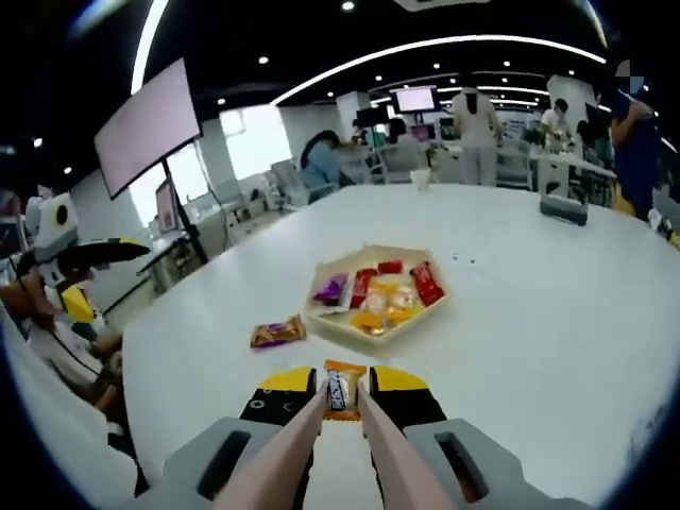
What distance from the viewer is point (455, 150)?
211.5 cm

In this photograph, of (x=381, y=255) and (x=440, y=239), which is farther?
(x=440, y=239)

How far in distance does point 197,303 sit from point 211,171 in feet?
15.28

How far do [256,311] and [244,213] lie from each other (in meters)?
4.53

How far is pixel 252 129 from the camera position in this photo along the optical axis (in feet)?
13.96

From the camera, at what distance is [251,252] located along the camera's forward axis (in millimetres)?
630

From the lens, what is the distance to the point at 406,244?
457 millimetres

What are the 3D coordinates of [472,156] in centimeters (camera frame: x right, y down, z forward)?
(119.5, -98.6, 167.5)

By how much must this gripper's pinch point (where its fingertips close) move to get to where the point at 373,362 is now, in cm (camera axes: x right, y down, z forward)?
(2.3, 5.8, 10.9)

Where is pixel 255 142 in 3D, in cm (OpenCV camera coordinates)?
(-203.8, -278.1, 440.2)

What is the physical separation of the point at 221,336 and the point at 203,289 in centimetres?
23.4

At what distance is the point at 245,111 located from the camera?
4.00m

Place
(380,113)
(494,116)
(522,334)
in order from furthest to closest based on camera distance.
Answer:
1. (380,113)
2. (494,116)
3. (522,334)

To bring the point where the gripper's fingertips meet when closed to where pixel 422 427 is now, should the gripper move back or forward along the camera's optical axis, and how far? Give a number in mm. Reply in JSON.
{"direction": "back", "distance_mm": 76}

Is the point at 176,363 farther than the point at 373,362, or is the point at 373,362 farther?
the point at 176,363

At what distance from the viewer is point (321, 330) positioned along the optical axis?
301 mm

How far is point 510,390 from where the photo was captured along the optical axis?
5.97 inches

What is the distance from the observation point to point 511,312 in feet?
0.76

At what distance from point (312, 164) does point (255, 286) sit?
1.72 m

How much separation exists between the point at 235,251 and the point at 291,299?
0.41 metres

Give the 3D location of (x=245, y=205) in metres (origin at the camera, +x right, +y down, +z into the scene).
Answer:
(-2.056, -1.208, 4.330)

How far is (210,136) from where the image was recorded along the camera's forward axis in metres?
3.63

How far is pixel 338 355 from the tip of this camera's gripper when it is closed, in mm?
143

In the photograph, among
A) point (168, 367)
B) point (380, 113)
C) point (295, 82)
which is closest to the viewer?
point (168, 367)

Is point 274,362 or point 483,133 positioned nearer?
point 274,362

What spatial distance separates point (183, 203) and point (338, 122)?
15.628 feet

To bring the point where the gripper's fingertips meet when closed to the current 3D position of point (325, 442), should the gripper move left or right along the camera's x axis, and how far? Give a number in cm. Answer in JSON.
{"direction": "left", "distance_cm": 2.8}
